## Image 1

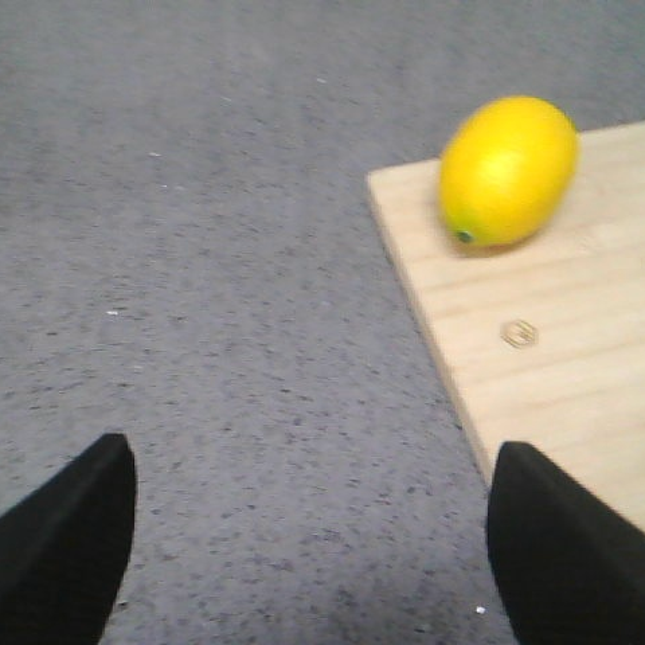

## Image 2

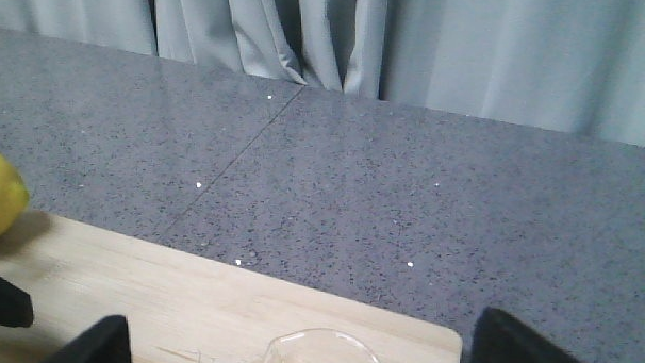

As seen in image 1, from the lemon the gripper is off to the left.
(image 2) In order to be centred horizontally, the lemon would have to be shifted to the right.
